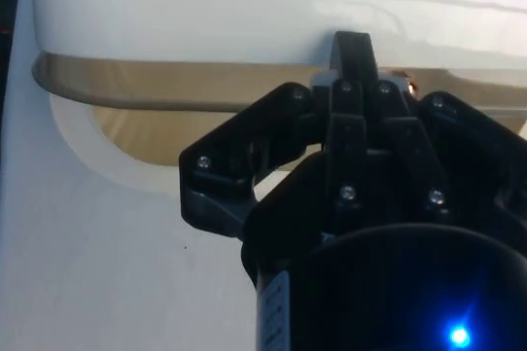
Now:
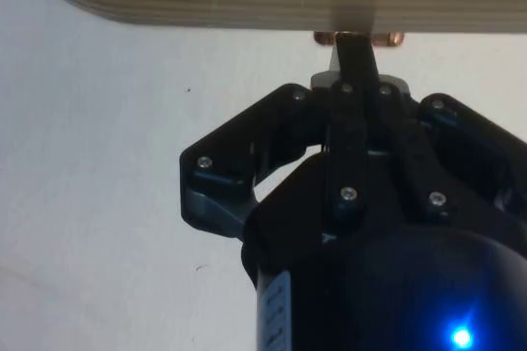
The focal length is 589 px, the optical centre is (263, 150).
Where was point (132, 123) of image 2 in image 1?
[137, 278]
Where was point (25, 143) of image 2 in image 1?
[41, 298]
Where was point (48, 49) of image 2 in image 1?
[72, 215]
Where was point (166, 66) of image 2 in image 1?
[169, 228]
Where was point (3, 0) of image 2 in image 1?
[40, 177]
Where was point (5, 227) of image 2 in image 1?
out of view
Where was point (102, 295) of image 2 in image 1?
out of view
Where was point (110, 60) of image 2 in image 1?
[122, 224]
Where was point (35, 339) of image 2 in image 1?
out of view
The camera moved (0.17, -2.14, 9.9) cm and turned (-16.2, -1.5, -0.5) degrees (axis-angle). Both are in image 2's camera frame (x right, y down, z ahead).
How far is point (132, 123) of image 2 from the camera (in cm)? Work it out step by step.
In image 1: (137, 278)
Lens distortion: small
Without the rotation = (137, 278) rotated by (16.2, 1.5, 0.5) degrees = (155, 108)
Disparity in x = 155 − 132 = 23 px
Pixels from centre = 155 − 263 = -108 px
Depth = (focal length × move right − pixels from centre × move ahead) ÷ disparity = (589 × 0.17 − (-108) × 9.9) ÷ 23 = (100.13 − (-1069.2)) ÷ 23 = 1169.33 ÷ 23 = 50.8 cm
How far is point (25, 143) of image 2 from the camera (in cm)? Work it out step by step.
In image 1: (41, 298)
Lens distortion: small
Without the rotation = (41, 298) rotated by (16.2, 1.5, 0.5) degrees = (64, 126)
Disparity in x = 64 − 25 = 39 px
Pixels from centre = 64 − 263 = -199 px
Depth = (focal length × move right − pixels from centre × move ahead) ÷ disparity = (589 × 0.17 − (-199) × 9.9) ÷ 39 = (100.13 − (-1970.1)) ÷ 39 = 2070.23 ÷ 39 = 53.1 cm
